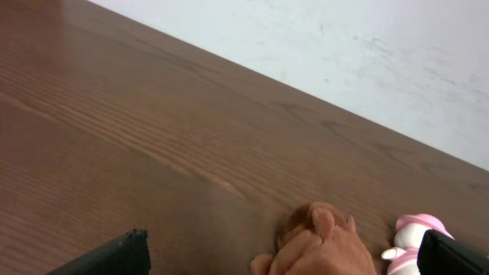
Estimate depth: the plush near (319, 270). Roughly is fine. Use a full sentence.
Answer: From the lens, the plush near (319, 270) is about 7 in away.
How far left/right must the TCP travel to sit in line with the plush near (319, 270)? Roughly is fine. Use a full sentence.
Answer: The side offset from the fingertips to the plush near (319, 270) works out to 1 in to the right.
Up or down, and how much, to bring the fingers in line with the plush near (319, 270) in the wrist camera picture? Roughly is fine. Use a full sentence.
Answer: In the end effector frame, the vertical misalignment between the approach axis and the plush near (319, 270) is 3 in down.
